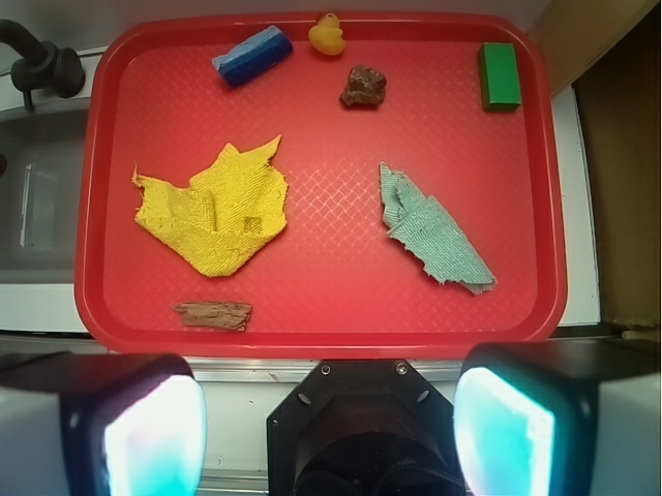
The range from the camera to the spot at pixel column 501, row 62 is 0.28 metres.
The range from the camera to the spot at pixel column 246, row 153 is 0.29 metres.
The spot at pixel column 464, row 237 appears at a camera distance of 0.27 metres.
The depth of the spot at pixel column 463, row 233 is 0.28 metres.
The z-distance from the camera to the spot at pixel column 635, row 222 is 0.24 metres.
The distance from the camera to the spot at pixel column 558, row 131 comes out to 0.29 metres.
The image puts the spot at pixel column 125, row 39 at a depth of 0.30 metres.
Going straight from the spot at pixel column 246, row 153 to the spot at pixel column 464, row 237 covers 0.19 metres.
